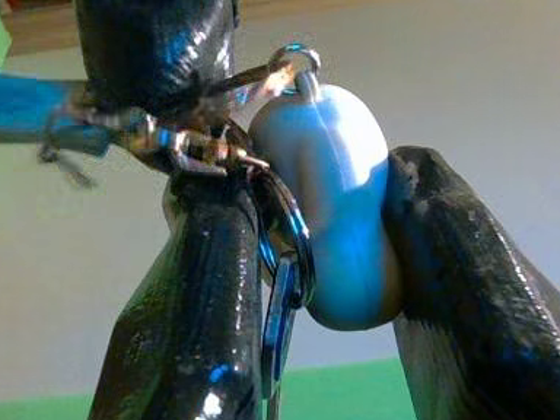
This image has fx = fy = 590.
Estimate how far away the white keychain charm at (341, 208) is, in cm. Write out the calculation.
Real span ≈ 3.8 cm
Edge pixels: (297, 77), (380, 322)
Span in the image = sqrt((380 - 297)^2 + (322 - 77)^2) = 259 px
Depth = focal length * real span / span in the image = 590 * 3.8 / 259 = 8.7 cm
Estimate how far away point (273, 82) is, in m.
0.090
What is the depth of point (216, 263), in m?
0.068
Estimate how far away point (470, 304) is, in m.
0.064
